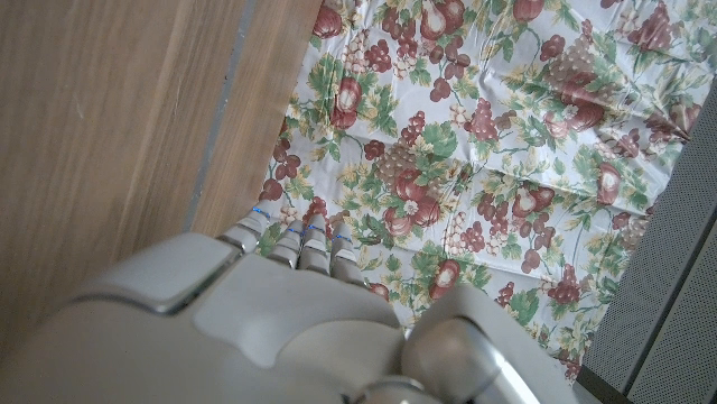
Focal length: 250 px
Is the distance from the camera to point (429, 256) greater than the distance to point (253, 75)?
A) Yes
B) No

A)

Estimate the camera's range to point (121, 231).
A) 106 mm
B) 181 mm
C) 310 mm

B)

What's the camera's distance to point (108, 233)?
A) 114 mm
B) 170 mm

B)

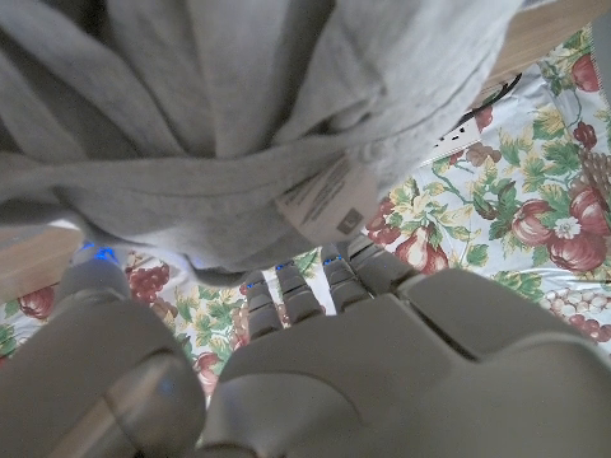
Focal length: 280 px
Is the distance from the camera to point (488, 194) greater than the distance to point (191, 321)?
A) Yes
B) No

A)

Estimate the camera's range to point (110, 177).
A) 69 mm
B) 142 mm
C) 292 mm

A)

What's the camera's distance to point (181, 218)?
A) 34 mm
B) 52 mm
C) 79 mm

C)

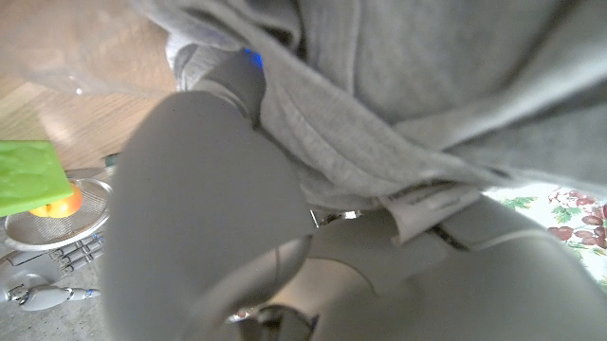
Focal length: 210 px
Is the distance from the camera to point (102, 143) greater than the distance to point (76, 98)?
A) No
B) Yes

B)

Estimate the camera's range to point (101, 145).
A) 560 mm
B) 260 mm

B)

What's the camera's distance to point (87, 155)?
A) 135 mm
B) 278 mm
C) 400 mm
D) 194 mm

B)

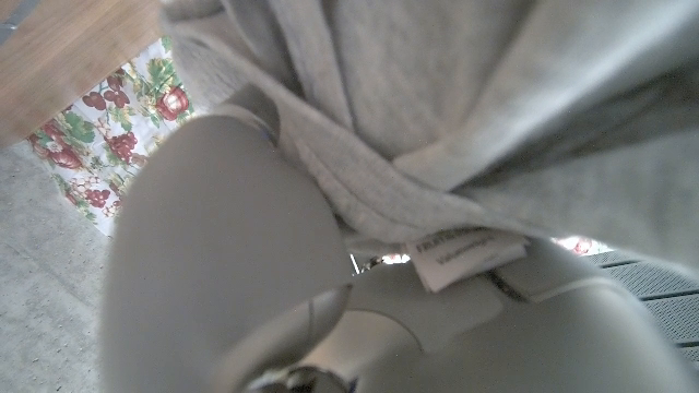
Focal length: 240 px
Estimate the camera's range to point (71, 225).
A) 120 mm
B) 640 mm
C) 210 mm
D) 366 mm

B)

What's the camera's distance to point (70, 266)?
A) 134 mm
B) 1312 mm
C) 286 mm
D) 613 mm

D)

